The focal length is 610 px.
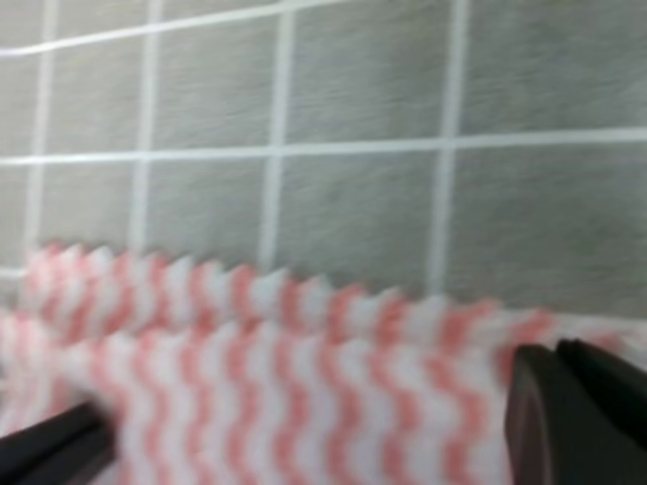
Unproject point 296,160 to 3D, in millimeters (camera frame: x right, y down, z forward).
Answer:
(-4, -26, 163)

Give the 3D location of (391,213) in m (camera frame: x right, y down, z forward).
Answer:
(0.019, -0.011, 0.150)

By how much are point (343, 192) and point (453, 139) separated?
30 millimetres

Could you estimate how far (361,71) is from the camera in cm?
15.4

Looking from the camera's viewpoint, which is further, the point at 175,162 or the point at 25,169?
the point at 25,169

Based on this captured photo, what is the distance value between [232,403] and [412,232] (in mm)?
65

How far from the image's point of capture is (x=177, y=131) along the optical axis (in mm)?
181

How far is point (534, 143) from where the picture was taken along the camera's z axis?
0.443ft

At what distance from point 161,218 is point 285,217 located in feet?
0.140

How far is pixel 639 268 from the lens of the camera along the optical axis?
4.93 inches

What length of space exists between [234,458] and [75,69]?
5.24 inches

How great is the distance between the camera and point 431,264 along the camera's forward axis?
14.5cm

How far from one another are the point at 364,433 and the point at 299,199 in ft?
0.201

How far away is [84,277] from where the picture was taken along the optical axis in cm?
19.6

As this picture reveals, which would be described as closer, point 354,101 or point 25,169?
point 354,101

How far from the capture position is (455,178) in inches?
5.63

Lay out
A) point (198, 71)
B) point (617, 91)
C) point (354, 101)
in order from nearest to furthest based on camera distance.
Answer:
point (617, 91), point (354, 101), point (198, 71)

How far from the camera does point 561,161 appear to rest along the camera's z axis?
132 mm

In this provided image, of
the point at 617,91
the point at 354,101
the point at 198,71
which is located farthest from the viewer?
the point at 198,71

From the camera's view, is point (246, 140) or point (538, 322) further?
point (246, 140)

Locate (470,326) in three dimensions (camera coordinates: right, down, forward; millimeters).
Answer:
(35, 15, 137)

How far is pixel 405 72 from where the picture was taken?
0.489 feet

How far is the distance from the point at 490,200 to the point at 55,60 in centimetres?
15.2
